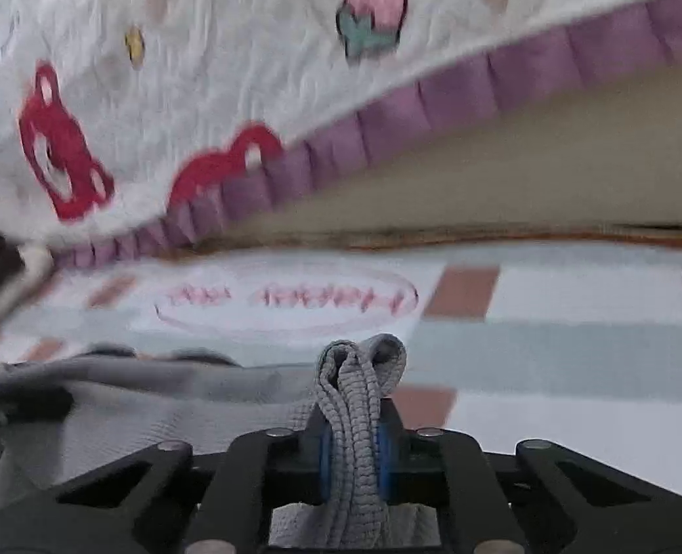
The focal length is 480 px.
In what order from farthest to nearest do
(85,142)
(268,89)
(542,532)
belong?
(85,142) > (268,89) > (542,532)

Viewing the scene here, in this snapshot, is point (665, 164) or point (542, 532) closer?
point (542, 532)

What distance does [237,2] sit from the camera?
38.4 centimetres

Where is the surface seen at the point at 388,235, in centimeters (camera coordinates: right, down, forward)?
(4.3, -3.8, 44.6)

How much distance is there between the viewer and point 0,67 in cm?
61.3

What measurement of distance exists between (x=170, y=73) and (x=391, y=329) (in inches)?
13.98

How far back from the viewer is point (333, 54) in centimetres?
37.0

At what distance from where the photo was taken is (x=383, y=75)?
35.6 cm

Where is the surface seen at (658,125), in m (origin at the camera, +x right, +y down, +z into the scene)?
(0.227, -0.112, 0.286)

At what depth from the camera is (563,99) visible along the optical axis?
0.306 m

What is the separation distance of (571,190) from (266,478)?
1.132 ft

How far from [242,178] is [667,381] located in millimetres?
408

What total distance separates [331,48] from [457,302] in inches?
8.91

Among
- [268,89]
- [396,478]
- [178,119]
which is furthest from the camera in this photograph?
[178,119]

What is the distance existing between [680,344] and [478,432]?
12.9 centimetres

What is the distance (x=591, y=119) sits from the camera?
307mm

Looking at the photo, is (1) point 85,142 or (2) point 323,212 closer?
(2) point 323,212

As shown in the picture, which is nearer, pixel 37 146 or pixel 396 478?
pixel 396 478

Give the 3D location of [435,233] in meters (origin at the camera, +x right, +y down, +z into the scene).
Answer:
(0.083, -0.039, 0.424)

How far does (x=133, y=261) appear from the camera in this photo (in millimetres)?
620

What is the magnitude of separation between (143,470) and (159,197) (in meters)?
0.525

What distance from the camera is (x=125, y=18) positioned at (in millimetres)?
447

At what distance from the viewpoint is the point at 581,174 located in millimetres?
337
